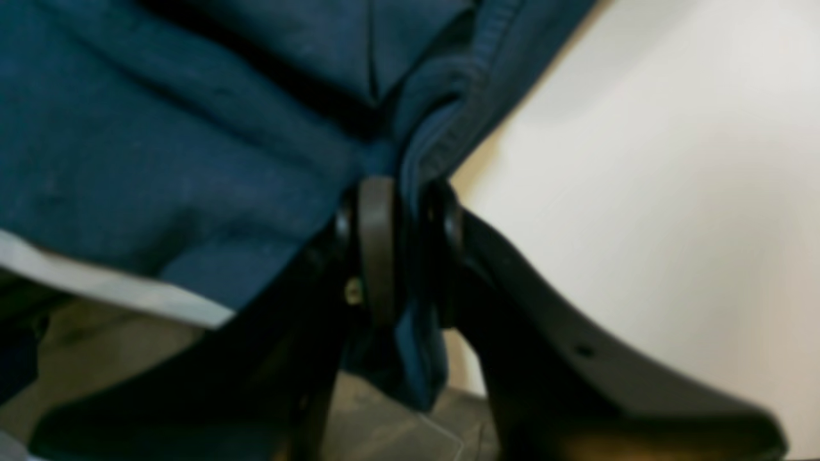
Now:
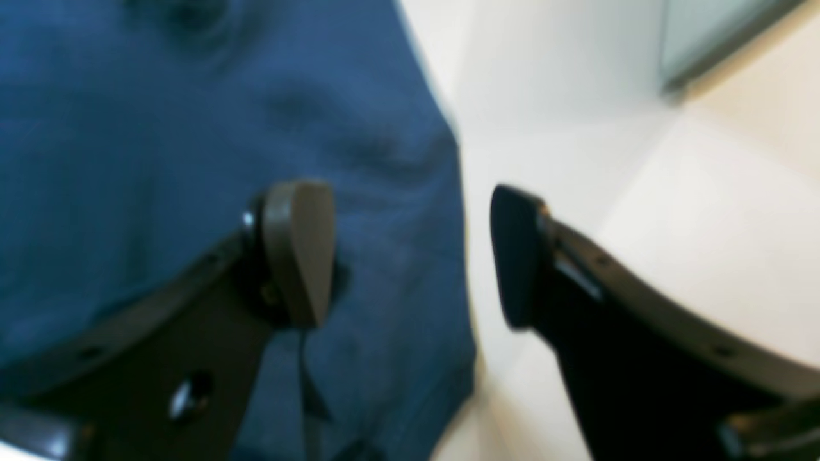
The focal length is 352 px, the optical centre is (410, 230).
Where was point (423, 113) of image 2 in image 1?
out of view
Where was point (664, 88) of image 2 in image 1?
out of view
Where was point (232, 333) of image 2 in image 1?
on the gripper
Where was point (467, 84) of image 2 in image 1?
out of view
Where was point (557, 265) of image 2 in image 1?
on the gripper
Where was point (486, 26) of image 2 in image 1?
out of view
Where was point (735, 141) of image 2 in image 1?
out of view
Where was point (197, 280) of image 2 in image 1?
on the gripper
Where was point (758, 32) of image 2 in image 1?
out of view
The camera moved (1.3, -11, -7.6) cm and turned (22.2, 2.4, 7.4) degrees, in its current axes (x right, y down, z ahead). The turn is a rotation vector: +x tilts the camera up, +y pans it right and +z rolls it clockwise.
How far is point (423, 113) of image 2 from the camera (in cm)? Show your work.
Match in image 1: out of view, so can't triangulate
Depth ≈ 24.0 cm
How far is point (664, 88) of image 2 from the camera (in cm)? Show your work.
Match in image 1: out of view, so can't triangulate
Depth ≈ 26.7 cm
